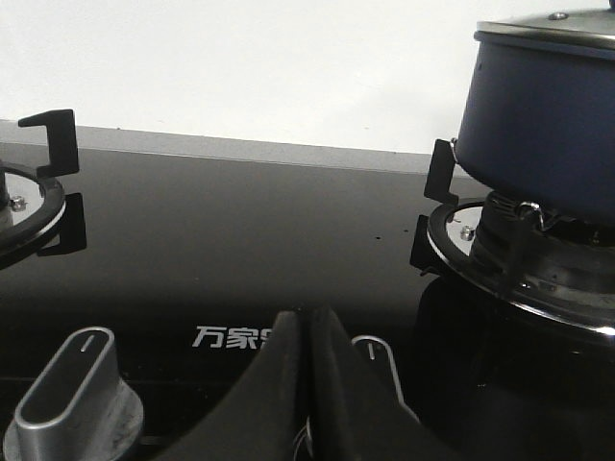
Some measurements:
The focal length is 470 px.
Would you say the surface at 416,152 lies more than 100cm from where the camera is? No
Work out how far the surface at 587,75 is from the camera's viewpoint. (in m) Approx. 0.231m
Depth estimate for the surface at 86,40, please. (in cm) Approx. 50.7cm
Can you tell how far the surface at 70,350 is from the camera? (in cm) Approx. 15.6cm
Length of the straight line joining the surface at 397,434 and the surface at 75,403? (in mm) Approx. 109mm
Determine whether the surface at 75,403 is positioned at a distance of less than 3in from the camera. No
